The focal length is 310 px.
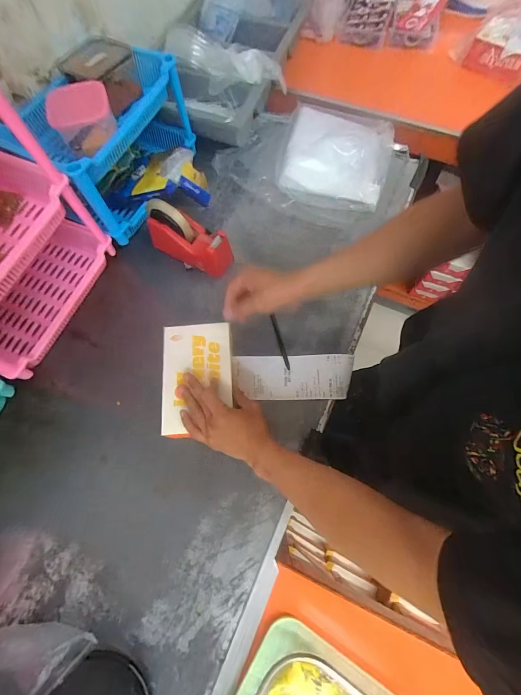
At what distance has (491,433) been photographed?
0.808ft

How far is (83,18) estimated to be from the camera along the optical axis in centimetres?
59.2

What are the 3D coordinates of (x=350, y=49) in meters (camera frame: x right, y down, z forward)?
(0.243, -0.807, 0.839)

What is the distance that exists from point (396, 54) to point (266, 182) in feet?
1.94

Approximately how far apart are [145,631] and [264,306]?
1.600 ft

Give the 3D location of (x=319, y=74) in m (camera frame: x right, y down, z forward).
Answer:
(0.190, -0.873, 0.994)

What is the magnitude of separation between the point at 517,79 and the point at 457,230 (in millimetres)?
790

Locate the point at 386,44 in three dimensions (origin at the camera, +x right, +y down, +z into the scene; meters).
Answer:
(0.343, -0.826, 0.845)

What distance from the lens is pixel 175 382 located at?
1.620 feet

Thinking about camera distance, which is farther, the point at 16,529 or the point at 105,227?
the point at 105,227

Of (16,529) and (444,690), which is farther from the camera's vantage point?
(444,690)

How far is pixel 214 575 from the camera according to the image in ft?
1.49

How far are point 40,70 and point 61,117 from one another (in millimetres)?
194

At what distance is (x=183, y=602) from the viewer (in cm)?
44.7

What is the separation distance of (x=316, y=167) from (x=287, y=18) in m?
0.40

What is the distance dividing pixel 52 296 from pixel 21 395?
7.78 inches

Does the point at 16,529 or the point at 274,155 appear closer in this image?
the point at 16,529

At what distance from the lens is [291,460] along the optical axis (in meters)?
0.40

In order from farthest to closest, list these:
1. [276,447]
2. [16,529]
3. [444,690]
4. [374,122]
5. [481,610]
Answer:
[374,122] → [444,690] → [16,529] → [276,447] → [481,610]

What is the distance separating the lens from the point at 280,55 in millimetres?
725

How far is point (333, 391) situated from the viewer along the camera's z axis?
21.17 inches

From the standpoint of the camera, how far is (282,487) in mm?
390

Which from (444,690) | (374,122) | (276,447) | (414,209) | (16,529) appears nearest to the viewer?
(414,209)
